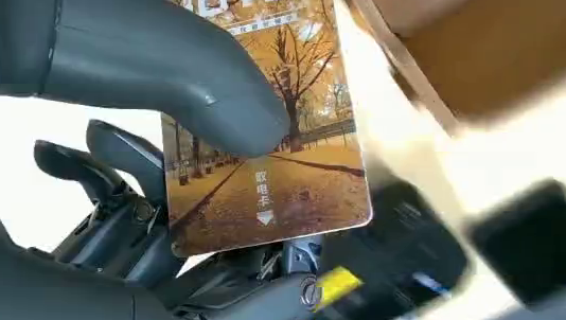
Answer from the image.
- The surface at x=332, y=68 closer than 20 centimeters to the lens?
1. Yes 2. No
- 1. Yes
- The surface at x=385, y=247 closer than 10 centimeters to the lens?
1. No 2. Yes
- 1. No
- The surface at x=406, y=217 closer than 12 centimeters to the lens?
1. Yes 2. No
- 2. No
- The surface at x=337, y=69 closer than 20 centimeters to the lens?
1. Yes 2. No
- 1. Yes
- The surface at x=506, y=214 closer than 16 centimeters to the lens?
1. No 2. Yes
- 1. No
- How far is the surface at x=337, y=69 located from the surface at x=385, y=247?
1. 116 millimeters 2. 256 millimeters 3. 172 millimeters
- 3. 172 millimeters
